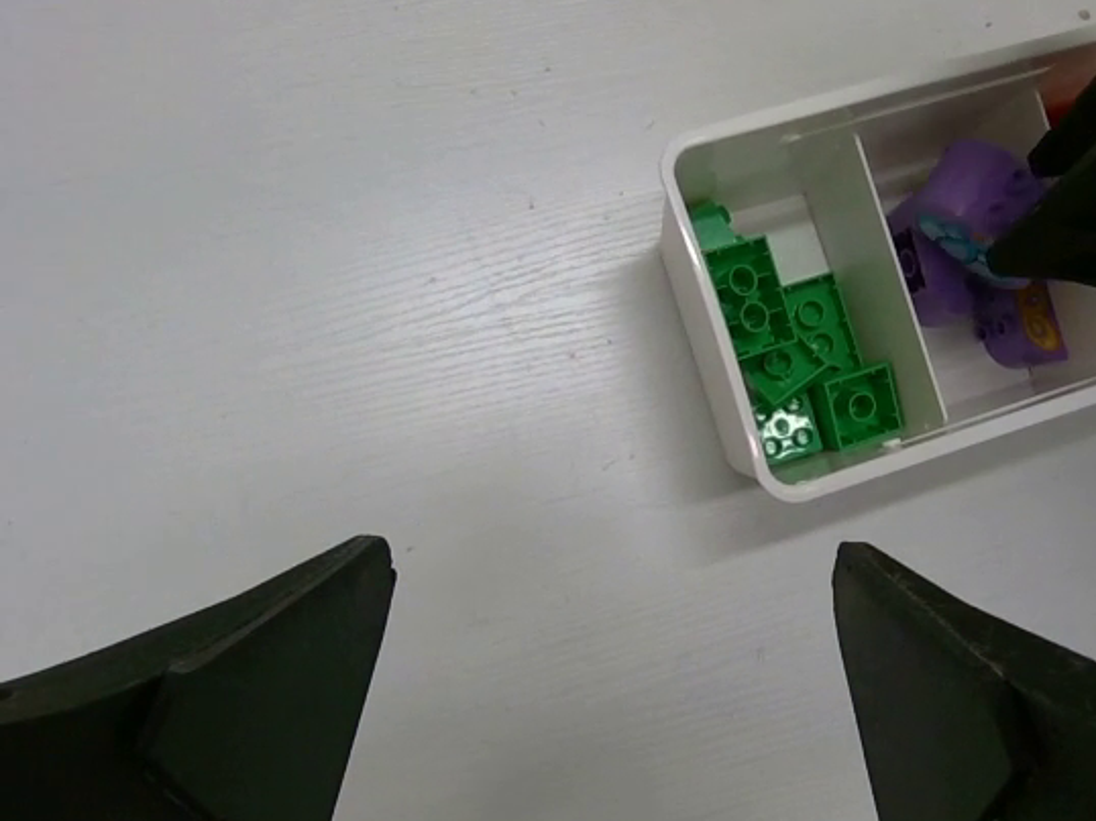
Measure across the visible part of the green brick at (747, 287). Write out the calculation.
Real size: about 4.6 cm
Opposite edges: (734, 246), (768, 346)
Apparent size = sqrt((768 - 734)^2 + (346 - 246)^2) = 106 px
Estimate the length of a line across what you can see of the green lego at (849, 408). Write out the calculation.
Real size: about 3.7 cm
Opposite edges: (815, 417), (896, 398)
Apparent size = sqrt((896 - 815)^2 + (417 - 398)^2) = 83 px
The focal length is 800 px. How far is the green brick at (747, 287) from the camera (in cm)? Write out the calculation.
Depth = focal length * real size / apparent size = 800 * 4.6 / 106 = 34.7 cm
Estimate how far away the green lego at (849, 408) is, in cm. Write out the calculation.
Depth = focal length * real size / apparent size = 800 * 3.7 / 83 = 35.7 cm
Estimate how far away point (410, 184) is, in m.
0.370
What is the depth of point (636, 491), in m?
0.381
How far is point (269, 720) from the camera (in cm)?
10.4
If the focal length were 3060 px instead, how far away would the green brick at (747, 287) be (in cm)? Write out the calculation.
Depth = focal length * real size / apparent size = 3060 * 4.6 / 106 = 132.8 cm
